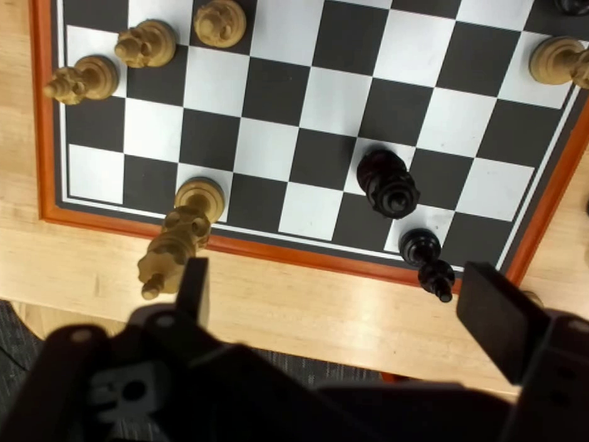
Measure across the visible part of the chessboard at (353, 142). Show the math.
Real span ≈ 38.2 cm
Opposite edges: (37, 142), (587, 142)
Apparent span = 587 - 37 = 550 px
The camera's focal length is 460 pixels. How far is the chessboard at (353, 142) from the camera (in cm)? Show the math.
Distance = focal length * real span / apparent span = 460 * 38.2 / 550 = 31.9 cm
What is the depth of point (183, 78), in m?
0.31
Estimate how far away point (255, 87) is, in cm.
30.4
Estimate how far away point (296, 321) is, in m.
0.41
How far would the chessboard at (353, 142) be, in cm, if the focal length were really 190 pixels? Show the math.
Distance = focal length * real span / apparent span = 190 * 38.2 / 550 = 13.2 cm
